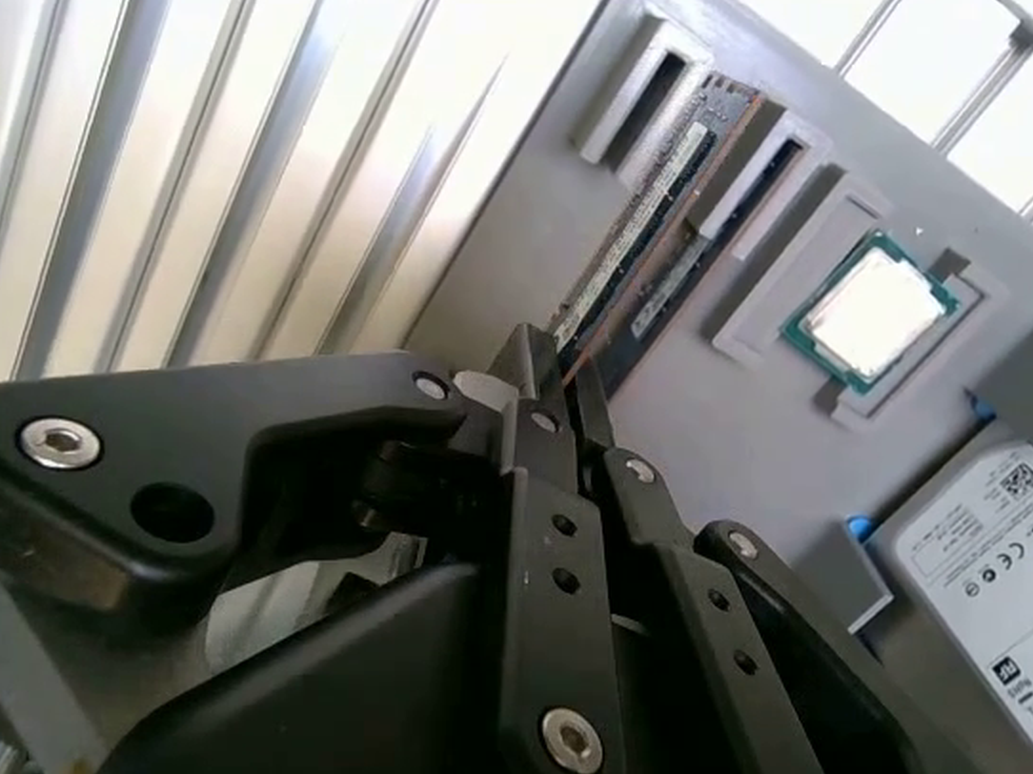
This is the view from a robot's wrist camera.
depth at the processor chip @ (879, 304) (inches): 8.3
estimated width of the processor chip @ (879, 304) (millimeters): 36
